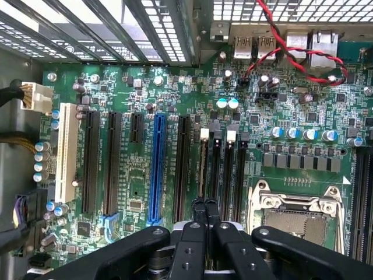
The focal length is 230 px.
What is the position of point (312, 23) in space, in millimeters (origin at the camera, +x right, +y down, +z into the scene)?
(84, -80, 152)

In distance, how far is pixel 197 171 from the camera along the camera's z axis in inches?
7.78

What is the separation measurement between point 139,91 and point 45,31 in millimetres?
80

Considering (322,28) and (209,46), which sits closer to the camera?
(322,28)

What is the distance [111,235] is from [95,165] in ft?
0.207

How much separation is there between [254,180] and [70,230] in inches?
6.83

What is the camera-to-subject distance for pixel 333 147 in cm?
18.5

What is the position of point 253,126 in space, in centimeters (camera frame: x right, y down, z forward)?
(5.6, -1.3, 19.2)

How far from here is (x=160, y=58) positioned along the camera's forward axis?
0.187m

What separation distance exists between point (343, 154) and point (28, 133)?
27.1 centimetres

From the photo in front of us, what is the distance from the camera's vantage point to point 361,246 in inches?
7.17

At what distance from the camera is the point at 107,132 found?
20.3 cm

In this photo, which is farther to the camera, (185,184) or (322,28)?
(185,184)

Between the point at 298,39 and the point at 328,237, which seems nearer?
the point at 298,39

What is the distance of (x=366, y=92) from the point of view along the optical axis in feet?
0.597

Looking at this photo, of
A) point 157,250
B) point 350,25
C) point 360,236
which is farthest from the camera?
point 360,236

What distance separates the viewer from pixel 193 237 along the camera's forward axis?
0.320ft

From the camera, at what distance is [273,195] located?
187mm

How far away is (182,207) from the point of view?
19.6 centimetres

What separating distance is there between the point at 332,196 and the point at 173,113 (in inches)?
5.82

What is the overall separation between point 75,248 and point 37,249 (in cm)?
3.3

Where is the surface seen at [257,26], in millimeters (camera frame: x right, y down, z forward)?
(50, -81, 158)

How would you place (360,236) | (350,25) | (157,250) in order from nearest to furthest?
1. (157,250)
2. (350,25)
3. (360,236)
